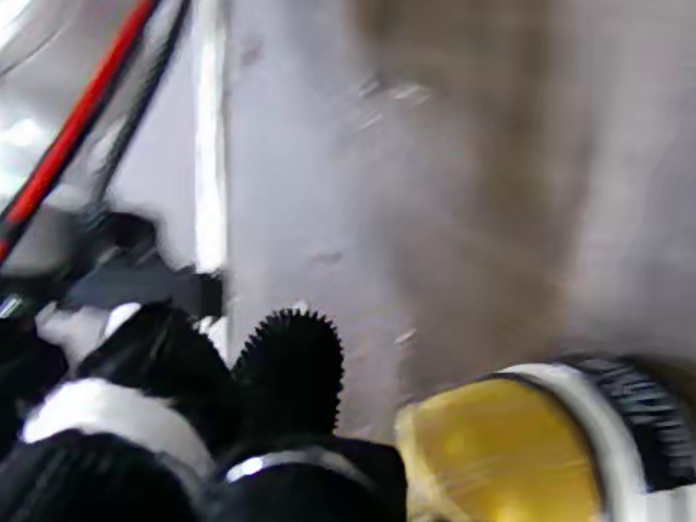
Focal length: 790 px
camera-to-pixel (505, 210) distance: 21.9 cm
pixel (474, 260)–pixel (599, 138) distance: 5.7 cm
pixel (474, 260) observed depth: 23.2 cm
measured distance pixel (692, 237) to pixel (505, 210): 6.0 cm
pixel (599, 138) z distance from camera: 18.8 cm
